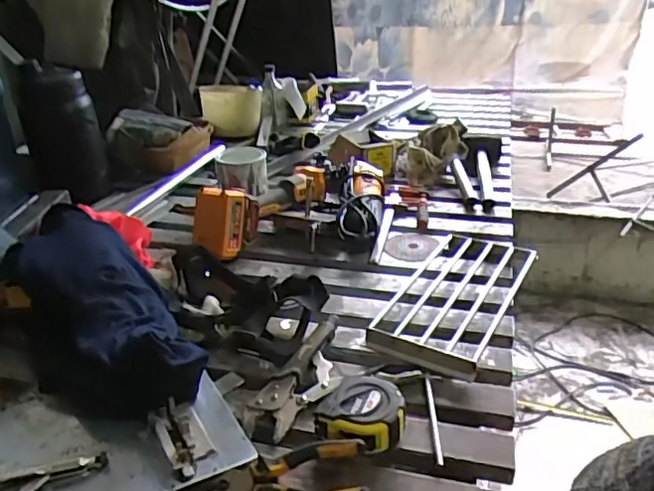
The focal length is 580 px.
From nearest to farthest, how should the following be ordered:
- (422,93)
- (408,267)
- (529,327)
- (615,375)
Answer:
(408,267), (422,93), (615,375), (529,327)

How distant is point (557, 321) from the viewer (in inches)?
88.33

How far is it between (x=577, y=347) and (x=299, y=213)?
57.46 inches

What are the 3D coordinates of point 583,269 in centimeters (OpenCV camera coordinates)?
(99.7, 9.4, 226.4)

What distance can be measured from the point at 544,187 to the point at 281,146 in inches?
68.15

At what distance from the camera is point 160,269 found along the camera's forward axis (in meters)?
0.96

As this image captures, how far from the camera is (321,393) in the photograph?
68.5cm

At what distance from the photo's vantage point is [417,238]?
1.03m

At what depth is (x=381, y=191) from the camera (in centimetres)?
111.7

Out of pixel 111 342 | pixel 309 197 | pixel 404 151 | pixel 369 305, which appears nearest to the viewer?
pixel 111 342

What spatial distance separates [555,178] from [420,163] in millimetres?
1782

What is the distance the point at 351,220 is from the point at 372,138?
1.279 feet

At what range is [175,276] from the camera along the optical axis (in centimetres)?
90.0

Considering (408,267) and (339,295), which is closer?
(339,295)

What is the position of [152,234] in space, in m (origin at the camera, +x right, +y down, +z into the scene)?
(-0.316, -0.021, 1.058)

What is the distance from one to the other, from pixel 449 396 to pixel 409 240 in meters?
0.39

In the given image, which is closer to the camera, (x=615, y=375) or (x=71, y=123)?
(x=71, y=123)

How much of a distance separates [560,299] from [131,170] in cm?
176.2

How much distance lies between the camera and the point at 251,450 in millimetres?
614

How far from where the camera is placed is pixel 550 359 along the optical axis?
6.656 feet

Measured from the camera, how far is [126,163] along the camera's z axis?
1.28 m

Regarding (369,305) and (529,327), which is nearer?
(369,305)

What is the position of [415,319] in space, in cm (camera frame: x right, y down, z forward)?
(12.5, 10.4, 82.1)
